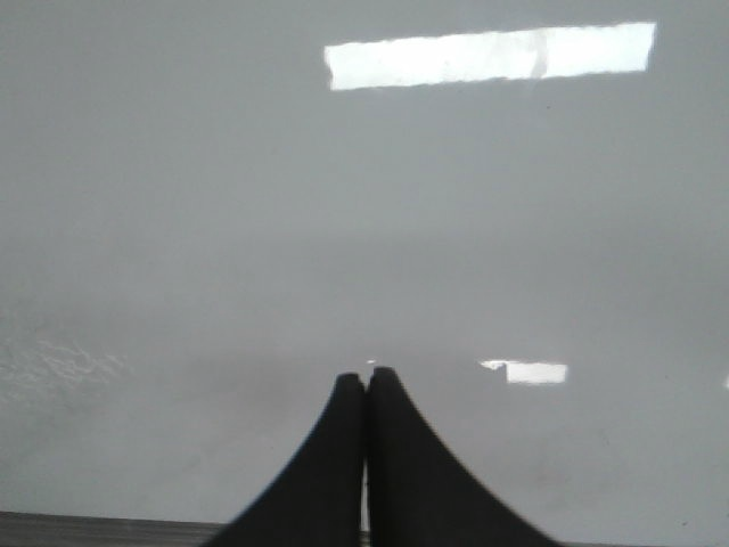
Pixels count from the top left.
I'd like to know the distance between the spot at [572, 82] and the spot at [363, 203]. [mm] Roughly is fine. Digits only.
126
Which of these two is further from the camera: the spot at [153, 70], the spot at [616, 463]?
spot at [153, 70]
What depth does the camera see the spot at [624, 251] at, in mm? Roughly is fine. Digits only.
287
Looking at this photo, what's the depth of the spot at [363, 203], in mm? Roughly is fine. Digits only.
305
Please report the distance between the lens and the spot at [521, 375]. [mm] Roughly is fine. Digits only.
289
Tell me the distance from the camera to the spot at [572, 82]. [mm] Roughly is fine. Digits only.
295
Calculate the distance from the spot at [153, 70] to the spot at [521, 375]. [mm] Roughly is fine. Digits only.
266
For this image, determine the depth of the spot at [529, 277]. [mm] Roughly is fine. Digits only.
292
